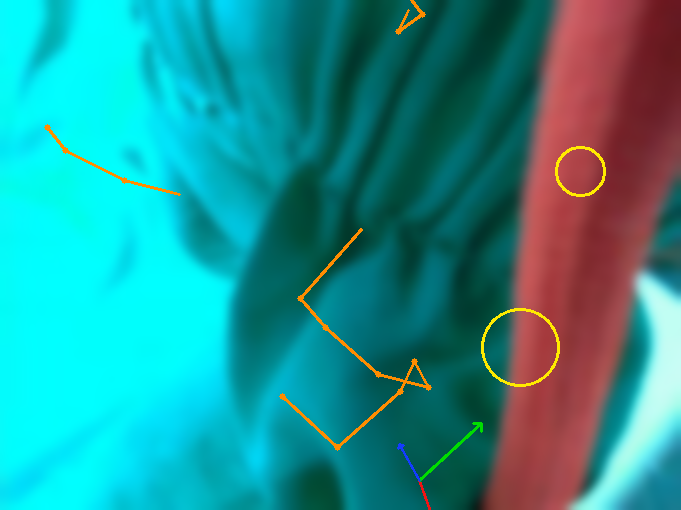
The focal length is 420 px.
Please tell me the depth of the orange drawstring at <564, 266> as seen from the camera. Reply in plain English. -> Roughly 0.121 m.
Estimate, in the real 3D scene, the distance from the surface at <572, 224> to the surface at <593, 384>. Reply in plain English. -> Close to 0.051 m.
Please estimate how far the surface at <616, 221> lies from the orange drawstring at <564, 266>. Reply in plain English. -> That's roughly 0.018 m.
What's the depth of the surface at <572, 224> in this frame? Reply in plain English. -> That's 0.118 m.
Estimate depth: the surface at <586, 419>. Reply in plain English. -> Around 0.129 m.
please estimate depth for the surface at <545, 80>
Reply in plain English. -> Close to 0.107 m.
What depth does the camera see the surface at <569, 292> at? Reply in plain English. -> I'd say 0.123 m.
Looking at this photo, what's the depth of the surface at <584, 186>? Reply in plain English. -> Roughly 0.114 m.
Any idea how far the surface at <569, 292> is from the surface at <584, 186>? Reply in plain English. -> Around 0.031 m.
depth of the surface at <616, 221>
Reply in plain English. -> Approximately 0.117 m.
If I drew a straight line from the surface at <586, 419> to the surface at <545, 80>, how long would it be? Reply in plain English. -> Approximately 0.101 m.
